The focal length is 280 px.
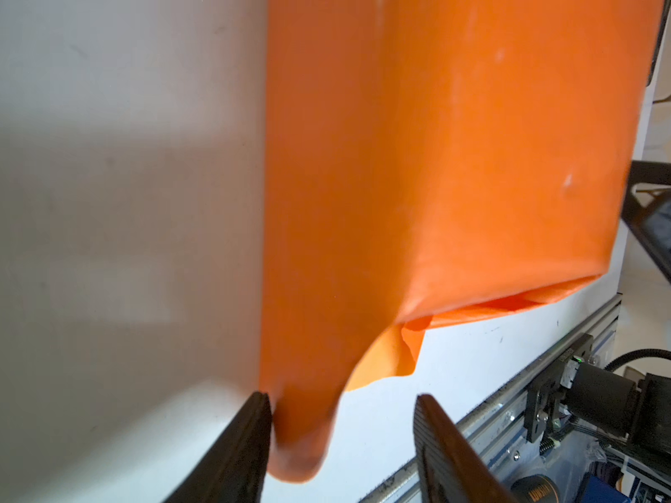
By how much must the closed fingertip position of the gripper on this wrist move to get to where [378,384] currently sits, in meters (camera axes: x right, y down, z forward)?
(0.022, 0.023, 0.070)

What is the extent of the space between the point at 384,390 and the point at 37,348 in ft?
0.501

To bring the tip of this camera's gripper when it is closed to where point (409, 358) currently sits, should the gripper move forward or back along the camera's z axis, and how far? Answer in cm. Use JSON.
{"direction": "forward", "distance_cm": 6.2}

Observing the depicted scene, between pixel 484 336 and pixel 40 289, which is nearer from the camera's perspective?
pixel 40 289

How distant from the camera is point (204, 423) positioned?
0.111 meters

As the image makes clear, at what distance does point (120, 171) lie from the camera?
83mm

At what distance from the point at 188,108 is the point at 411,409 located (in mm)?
198

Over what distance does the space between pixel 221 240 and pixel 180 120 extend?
3.8 centimetres

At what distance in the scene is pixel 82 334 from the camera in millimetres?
86

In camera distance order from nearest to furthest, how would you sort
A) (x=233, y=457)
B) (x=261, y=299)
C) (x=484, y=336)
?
(x=233, y=457)
(x=261, y=299)
(x=484, y=336)

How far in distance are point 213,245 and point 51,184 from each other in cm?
4.3

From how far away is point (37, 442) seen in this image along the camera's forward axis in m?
0.085

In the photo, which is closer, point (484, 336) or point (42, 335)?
point (42, 335)

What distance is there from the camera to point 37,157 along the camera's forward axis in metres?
0.074

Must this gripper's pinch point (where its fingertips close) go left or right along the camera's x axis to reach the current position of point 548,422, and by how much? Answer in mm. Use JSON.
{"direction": "right", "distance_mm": 246}

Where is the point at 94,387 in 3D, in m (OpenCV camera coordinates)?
(-0.075, 0.040, 0.090)

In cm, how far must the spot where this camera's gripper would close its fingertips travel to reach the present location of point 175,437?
6.5

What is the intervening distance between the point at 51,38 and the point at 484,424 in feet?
1.113

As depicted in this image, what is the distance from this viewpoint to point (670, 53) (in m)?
0.445

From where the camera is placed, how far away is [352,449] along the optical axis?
0.532 feet

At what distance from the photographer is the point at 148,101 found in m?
0.083

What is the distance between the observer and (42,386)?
0.083 m

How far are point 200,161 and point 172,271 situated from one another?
0.117 feet

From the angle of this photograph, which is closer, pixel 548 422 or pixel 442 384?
pixel 442 384

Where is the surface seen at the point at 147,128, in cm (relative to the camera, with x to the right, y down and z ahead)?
(-5.5, -3.4, 8.4)

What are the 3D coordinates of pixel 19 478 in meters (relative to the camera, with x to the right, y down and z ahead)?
(-0.091, 0.061, 0.084)

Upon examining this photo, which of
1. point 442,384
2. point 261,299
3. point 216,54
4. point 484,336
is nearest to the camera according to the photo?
point 216,54
